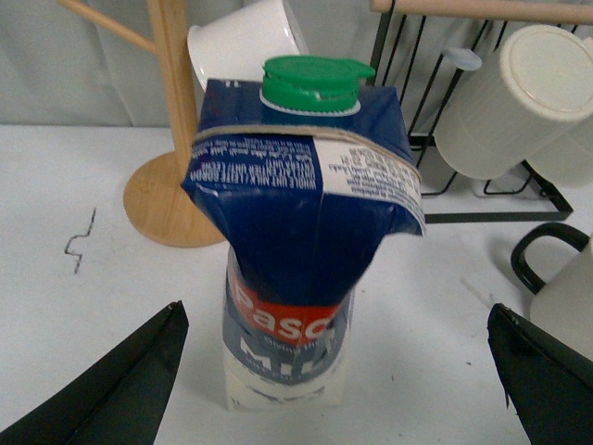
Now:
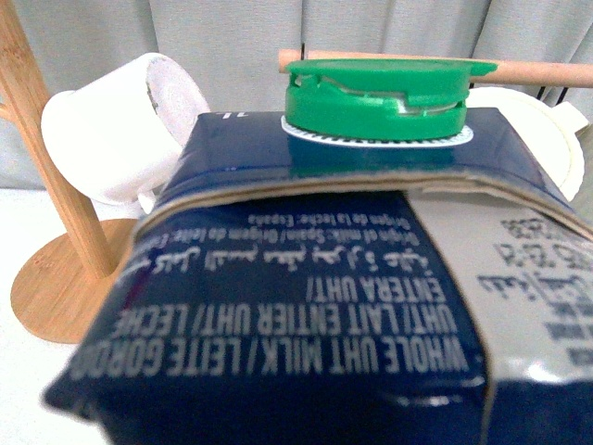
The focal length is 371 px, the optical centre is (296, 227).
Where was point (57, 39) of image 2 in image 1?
out of view
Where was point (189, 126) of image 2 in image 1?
hidden
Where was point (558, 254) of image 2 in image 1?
moved
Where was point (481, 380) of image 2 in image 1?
moved
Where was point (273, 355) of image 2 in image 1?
moved
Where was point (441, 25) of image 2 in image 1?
out of view
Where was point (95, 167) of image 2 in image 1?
hidden
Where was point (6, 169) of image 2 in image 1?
[74, 103]
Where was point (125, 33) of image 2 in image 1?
out of view
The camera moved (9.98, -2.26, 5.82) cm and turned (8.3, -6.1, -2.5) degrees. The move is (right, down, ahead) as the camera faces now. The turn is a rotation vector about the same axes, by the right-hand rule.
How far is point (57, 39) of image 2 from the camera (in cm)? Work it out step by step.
Same point in image 1: out of view, so can't triangulate
Depth ≈ 26.5 cm
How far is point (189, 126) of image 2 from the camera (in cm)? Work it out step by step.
Same point in image 1: hidden, so can't triangulate
Depth ≈ 20.7 cm
